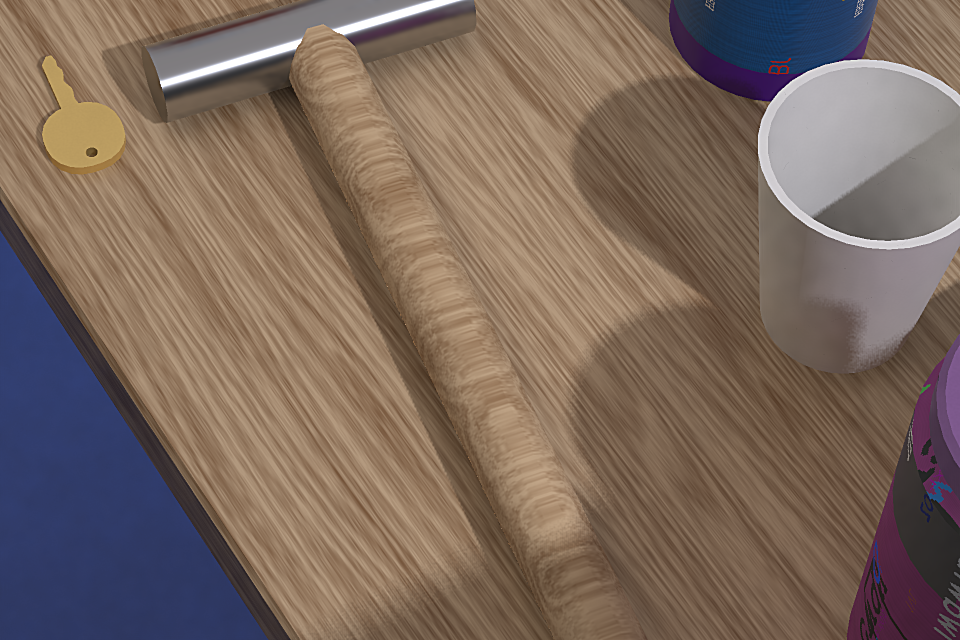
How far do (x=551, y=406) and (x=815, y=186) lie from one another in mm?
109

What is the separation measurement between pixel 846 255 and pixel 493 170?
15.3 cm

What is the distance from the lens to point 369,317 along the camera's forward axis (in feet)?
2.923

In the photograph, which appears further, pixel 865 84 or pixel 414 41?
pixel 414 41

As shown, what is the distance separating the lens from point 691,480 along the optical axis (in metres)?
0.862

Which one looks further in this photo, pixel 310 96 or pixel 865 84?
pixel 310 96

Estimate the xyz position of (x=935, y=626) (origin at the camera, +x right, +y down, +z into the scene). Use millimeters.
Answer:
(123, 82, 749)

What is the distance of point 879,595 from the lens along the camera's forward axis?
0.776 metres

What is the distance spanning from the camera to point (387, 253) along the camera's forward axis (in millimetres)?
880

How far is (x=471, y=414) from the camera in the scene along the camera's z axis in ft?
2.775

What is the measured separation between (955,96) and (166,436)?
26.3 cm

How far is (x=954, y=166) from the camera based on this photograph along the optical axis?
0.852 metres

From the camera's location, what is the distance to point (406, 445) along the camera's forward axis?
0.865 meters

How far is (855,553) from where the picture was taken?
33.44 inches

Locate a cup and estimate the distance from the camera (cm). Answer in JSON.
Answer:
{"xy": [859, 183], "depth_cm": 88.5}

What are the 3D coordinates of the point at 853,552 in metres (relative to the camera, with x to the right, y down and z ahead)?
(0.114, 0.071, 0.850)

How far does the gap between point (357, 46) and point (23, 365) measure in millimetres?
1029
